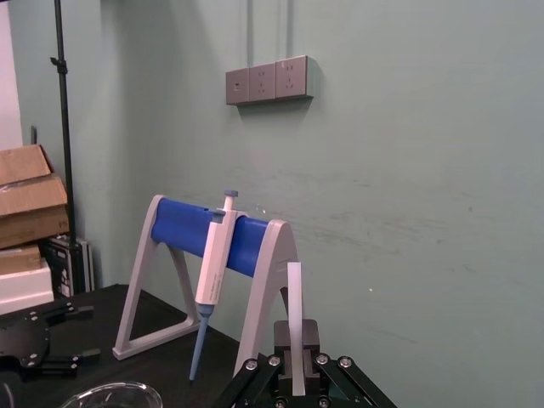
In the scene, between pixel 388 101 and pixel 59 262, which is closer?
pixel 388 101

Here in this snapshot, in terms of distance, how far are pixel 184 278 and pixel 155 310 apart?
0.163 m

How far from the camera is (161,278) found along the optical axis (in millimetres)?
1284

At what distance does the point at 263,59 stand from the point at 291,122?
0.619 ft

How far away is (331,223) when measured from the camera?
78.3cm

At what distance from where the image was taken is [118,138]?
1.350 metres

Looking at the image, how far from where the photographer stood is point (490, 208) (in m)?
0.582

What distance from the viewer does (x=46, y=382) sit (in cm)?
49.8

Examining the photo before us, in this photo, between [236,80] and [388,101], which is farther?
[236,80]

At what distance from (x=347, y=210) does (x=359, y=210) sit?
0.094 feet

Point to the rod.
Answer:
(295, 314)

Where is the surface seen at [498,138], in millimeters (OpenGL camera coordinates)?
(380, 122, -565)

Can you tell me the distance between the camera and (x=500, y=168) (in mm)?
567

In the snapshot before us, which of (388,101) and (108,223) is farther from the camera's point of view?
(108,223)

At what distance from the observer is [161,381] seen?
511 millimetres

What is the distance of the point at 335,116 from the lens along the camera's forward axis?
2.454 ft

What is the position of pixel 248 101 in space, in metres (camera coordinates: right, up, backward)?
(-0.068, 0.276, -0.855)

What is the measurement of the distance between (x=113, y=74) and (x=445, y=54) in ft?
4.023
